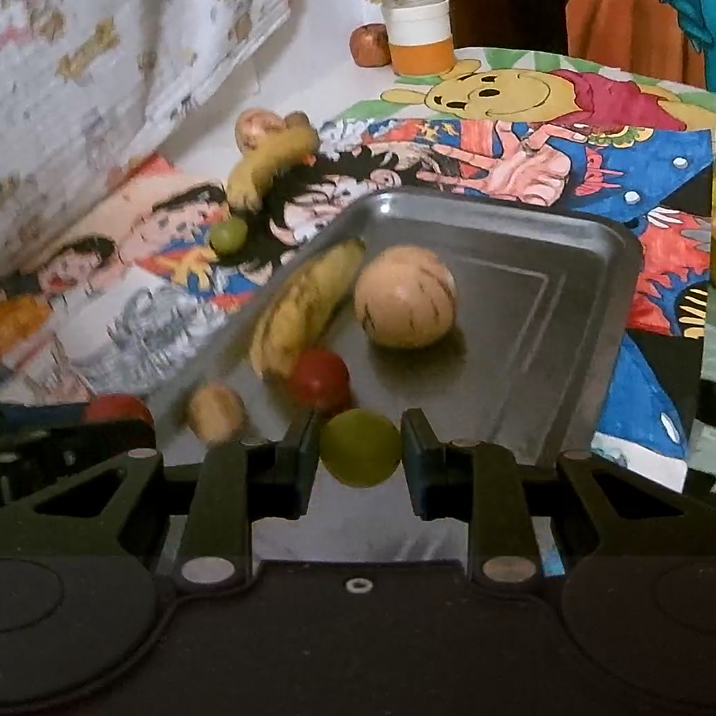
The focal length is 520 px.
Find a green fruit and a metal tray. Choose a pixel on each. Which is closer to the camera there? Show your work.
Green fruit: pixel (359, 446), depth ≈ 13.4 cm
Metal tray: pixel (554, 299), depth ≈ 27.3 cm
Depths: 13.4 < 27.3
Closer to the camera: green fruit
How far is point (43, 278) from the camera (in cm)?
39.7
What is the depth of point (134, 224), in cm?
44.1
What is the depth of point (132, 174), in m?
0.47
